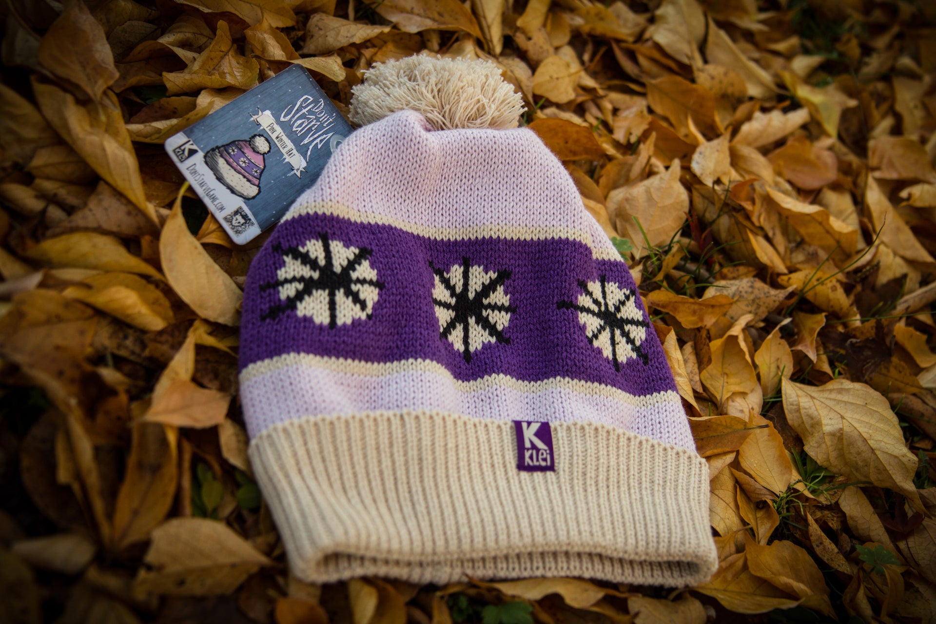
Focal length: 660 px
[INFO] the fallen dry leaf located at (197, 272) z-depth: 33.2 centimeters.
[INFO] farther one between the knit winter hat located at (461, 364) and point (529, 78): Point (529, 78).
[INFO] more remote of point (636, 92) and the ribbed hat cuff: Point (636, 92).
